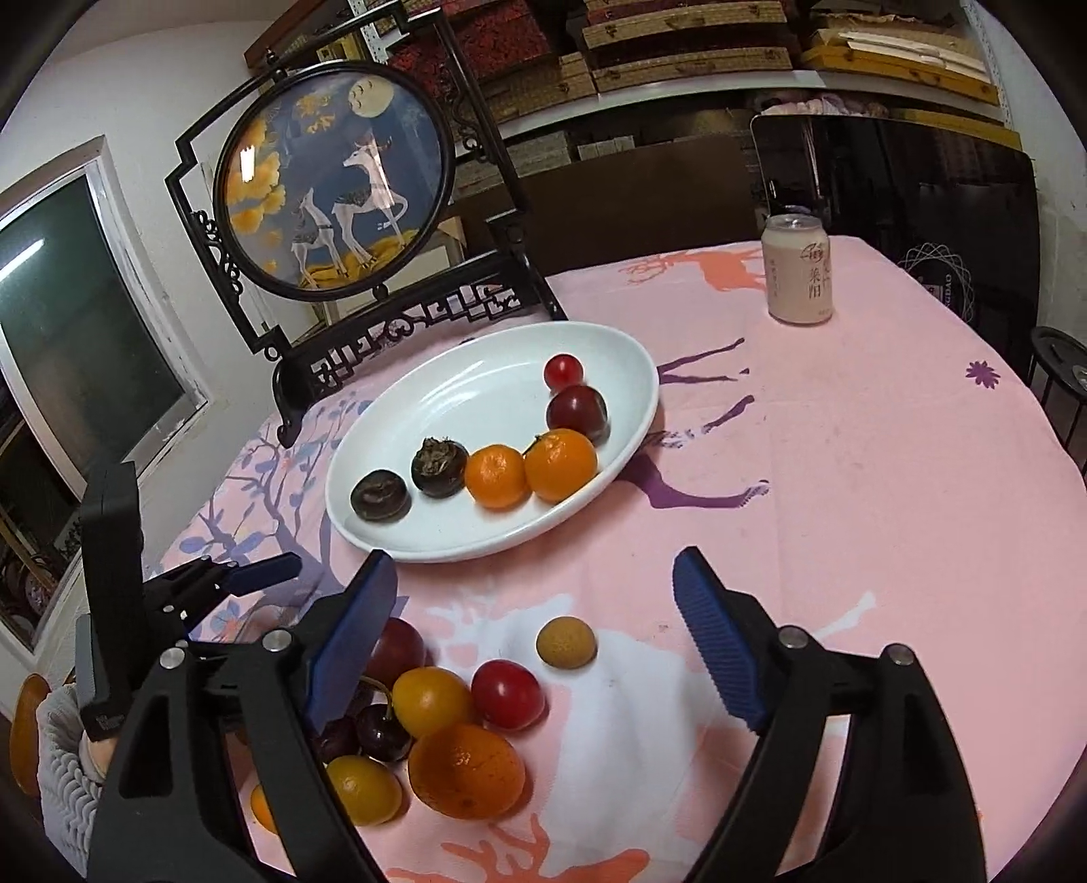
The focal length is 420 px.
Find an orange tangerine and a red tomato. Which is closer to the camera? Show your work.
Orange tangerine: at (560, 461), depth ≈ 21.9 cm
Red tomato: at (507, 694), depth ≈ 14.4 cm
Comparison: 14.4 < 21.9
Answer: red tomato
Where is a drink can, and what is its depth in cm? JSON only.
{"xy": [794, 240], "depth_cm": 26.2}
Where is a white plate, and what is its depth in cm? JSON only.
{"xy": [481, 394], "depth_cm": 37.1}
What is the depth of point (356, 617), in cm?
8.6
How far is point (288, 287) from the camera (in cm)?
42.1
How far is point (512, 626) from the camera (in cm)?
19.4
